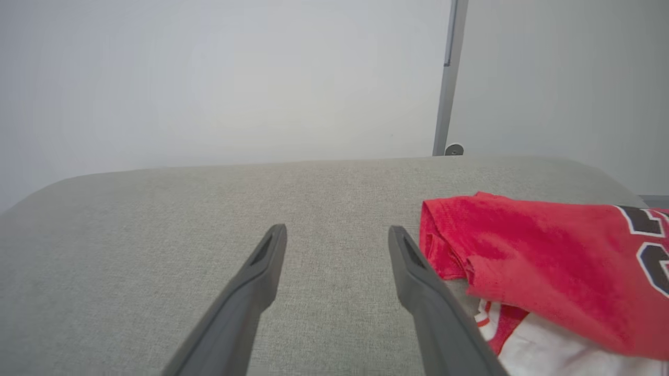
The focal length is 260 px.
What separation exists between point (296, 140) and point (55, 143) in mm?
747

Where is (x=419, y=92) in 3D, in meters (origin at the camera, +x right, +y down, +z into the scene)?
(0.187, -0.205, 0.554)

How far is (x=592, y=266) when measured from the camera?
175 mm

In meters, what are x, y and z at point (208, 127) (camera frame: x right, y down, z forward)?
(-0.319, -0.154, 0.660)

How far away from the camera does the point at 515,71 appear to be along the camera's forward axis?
55.7 centimetres

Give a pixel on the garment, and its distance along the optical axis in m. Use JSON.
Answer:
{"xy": [543, 266], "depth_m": 0.191}

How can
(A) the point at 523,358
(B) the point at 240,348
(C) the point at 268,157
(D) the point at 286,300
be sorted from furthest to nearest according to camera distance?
1. (C) the point at 268,157
2. (D) the point at 286,300
3. (A) the point at 523,358
4. (B) the point at 240,348

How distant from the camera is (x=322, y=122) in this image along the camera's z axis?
0.62m

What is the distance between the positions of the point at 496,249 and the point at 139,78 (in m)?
0.78

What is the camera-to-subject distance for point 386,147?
638mm

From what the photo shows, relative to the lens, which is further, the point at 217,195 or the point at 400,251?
the point at 217,195

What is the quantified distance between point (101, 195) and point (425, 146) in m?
0.67

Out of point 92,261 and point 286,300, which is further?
point 92,261

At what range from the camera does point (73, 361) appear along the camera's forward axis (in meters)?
0.21

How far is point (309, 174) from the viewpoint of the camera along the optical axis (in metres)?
0.40

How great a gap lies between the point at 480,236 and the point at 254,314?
22.6 centimetres

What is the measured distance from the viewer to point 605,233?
186 millimetres

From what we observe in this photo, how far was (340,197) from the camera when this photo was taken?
34.1 cm
